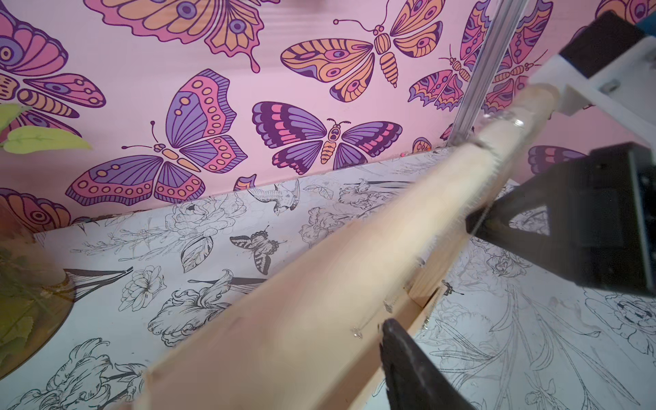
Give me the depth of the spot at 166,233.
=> about 387 millimetres
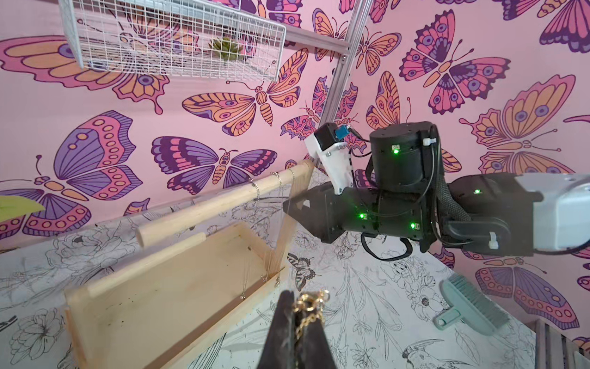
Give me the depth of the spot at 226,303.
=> about 423 millimetres
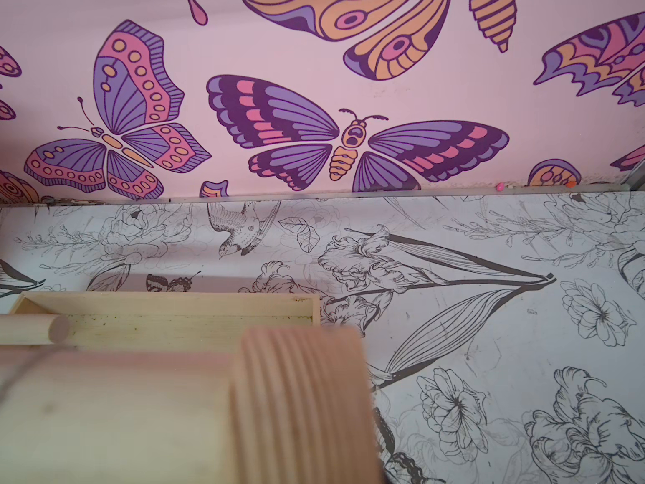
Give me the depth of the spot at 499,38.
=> about 297 millimetres
